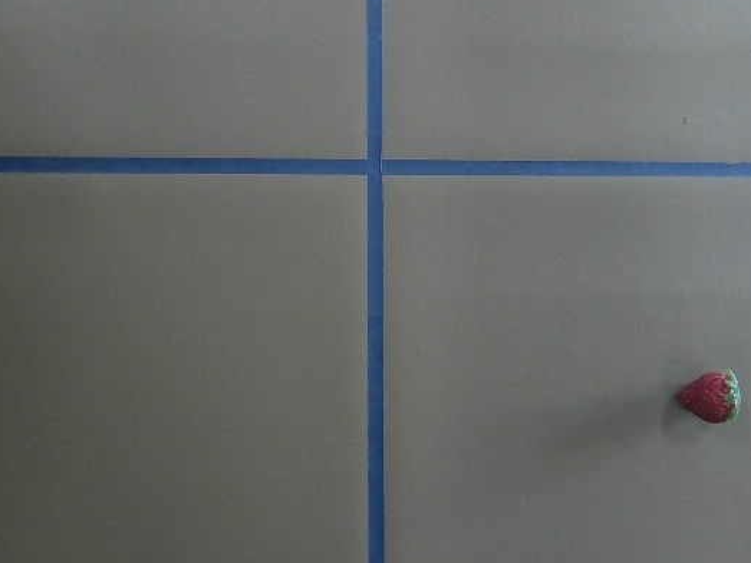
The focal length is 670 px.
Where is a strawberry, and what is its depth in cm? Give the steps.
Position in the image: (711, 397)
Opposite edges: (681, 405), (738, 392)
Size in pixels = sqrt((738 - 681)**2 + (405 - 392)**2) = 58 px
Physical size ~ 3.6 cm
Depth = focal length * physical size / size in pixels = 670 * 3.6 / 58 = 41.6 cm
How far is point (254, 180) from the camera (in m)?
0.420
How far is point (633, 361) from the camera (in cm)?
43.5
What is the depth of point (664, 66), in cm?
44.7
